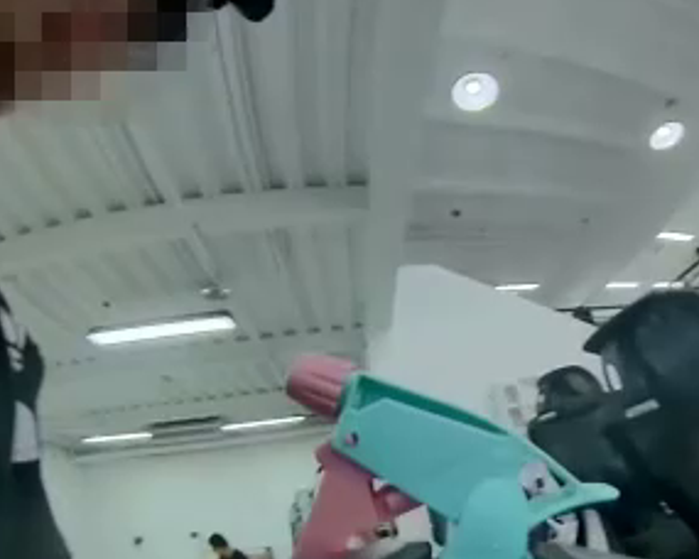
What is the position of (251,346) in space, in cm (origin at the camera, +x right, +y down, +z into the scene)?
(-106.2, 68.7, 408.7)

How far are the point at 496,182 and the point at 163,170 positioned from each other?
436.1 centimetres

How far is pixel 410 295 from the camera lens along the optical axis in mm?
4040

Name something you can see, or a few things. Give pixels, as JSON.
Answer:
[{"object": "pink trigger", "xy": [334, 489]}]

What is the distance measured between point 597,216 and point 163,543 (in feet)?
28.064

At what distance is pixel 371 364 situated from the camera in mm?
3462

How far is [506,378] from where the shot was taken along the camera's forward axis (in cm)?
365.7

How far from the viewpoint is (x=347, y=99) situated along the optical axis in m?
1.853

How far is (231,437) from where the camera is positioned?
549.3cm

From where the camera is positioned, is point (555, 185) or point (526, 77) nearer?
point (526, 77)

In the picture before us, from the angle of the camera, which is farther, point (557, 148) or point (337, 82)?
point (557, 148)

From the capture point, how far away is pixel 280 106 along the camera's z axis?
6.157ft

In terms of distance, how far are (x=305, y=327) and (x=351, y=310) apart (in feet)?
1.854

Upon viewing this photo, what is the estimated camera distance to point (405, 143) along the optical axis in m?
1.830

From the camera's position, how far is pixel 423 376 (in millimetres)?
3498

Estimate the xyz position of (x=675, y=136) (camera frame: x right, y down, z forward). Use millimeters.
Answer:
(4315, -2350, 3900)

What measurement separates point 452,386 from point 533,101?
12.160ft

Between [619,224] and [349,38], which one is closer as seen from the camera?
[349,38]
